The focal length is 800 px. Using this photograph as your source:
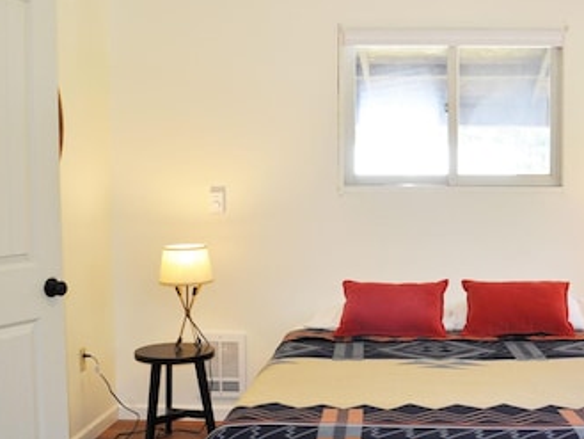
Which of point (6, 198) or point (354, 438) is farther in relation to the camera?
point (6, 198)

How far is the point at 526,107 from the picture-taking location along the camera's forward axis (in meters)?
4.21

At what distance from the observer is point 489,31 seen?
4.11 m

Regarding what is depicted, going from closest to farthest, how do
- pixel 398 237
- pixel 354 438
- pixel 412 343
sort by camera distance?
pixel 354 438
pixel 412 343
pixel 398 237

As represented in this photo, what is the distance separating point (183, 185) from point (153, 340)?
86 centimetres

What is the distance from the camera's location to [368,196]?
4249 millimetres

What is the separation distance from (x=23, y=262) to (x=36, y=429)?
1.98 ft

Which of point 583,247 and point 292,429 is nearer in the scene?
point 292,429

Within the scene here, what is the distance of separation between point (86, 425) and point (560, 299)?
2.42m

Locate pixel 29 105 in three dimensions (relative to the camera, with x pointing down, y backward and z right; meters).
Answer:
(-0.40, -2.96, -0.92)

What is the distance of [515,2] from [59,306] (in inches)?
107

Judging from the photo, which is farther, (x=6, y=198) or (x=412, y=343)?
(x=412, y=343)

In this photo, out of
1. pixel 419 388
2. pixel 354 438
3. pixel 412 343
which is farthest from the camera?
pixel 412 343

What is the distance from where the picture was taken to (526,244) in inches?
163

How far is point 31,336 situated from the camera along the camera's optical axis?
2.97 m

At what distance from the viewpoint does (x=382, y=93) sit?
169 inches

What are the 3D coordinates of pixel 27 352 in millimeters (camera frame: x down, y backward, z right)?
(473, -2951, -928)

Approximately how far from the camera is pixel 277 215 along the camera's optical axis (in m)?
4.31

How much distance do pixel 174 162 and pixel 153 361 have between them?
111 cm

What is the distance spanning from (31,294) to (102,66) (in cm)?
174

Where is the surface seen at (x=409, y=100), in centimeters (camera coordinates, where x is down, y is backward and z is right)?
(-65, -428, 64)

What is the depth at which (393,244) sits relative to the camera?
424 cm

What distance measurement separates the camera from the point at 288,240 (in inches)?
170
